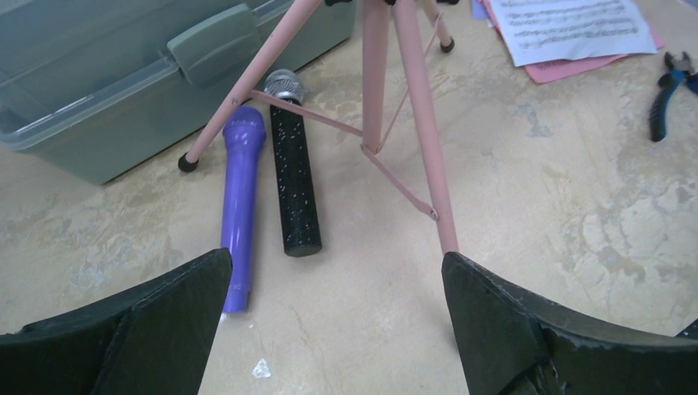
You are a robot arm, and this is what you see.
1. If you pull the purple microphone @ (243, 127) toward the centre of the photo, on which side of it are you, left or right?
Right
2. If the purple microphone @ (243, 127) were pushed a little toward the right edge of the frame, would it get farther from the centre?
No
